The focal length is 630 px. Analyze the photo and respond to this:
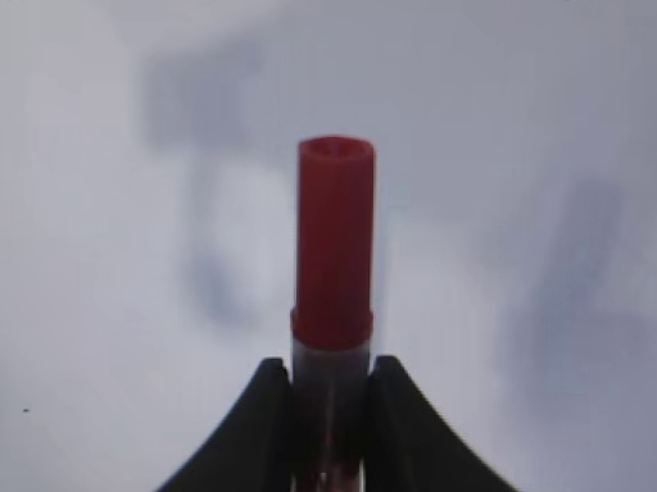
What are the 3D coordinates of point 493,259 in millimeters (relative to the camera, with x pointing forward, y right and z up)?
(197, 52, -4)

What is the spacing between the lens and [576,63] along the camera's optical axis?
0.589 feet

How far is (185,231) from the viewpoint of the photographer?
19.6 cm

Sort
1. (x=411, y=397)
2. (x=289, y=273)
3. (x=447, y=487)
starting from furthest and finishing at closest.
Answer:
1. (x=289, y=273)
2. (x=411, y=397)
3. (x=447, y=487)

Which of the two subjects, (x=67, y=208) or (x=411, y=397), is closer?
(x=411, y=397)

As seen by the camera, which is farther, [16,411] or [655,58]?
[16,411]

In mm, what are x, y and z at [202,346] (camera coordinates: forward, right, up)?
(207, -41, -33)

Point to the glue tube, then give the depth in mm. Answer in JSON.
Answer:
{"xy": [334, 268], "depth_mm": 100}

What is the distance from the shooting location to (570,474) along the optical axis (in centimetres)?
21.8

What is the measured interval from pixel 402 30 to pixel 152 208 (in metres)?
0.091

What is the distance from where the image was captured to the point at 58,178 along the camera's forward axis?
192mm

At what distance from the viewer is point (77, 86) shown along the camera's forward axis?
0.184m

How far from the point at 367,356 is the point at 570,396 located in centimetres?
12.6

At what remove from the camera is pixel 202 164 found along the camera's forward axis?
190 mm

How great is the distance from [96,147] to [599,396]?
17.9cm

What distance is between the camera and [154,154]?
189 millimetres

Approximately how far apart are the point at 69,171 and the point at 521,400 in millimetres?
162

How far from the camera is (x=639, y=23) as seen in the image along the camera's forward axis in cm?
17.6
